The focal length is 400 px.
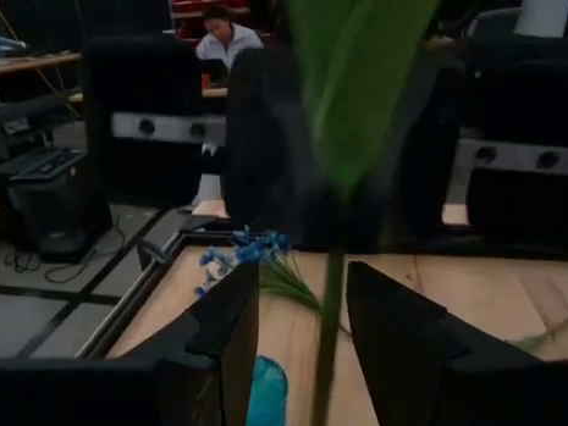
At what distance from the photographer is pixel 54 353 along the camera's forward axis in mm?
1553

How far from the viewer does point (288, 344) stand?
48.2 centimetres

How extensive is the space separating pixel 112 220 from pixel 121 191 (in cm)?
263.3

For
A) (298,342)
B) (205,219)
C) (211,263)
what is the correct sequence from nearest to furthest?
(298,342)
(211,263)
(205,219)

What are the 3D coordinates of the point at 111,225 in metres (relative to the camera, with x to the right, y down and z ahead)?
(-1.096, 0.077, 2.476)

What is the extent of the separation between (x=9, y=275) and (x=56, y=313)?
518 mm

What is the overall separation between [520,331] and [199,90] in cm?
49.1

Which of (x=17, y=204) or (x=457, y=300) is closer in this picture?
(x=457, y=300)

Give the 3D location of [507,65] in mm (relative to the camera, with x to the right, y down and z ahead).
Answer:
(74, -49, 133)

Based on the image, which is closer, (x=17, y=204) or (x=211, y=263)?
(x=211, y=263)

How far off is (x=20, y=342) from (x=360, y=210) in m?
1.984

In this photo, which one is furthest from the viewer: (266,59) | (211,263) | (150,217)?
(150,217)

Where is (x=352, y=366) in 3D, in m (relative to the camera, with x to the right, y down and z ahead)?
(0.077, 0.173, 0.446)

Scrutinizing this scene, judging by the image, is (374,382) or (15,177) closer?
(374,382)

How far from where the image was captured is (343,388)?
421 mm

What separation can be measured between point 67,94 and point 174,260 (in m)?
3.244

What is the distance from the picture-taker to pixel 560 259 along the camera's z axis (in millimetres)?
592

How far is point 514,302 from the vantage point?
20.49 inches

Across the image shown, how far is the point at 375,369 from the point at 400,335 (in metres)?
0.017

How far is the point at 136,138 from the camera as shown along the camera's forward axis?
150 mm

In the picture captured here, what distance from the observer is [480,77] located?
13.5cm

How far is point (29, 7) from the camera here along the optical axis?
3694 millimetres

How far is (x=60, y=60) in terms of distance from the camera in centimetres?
306.1
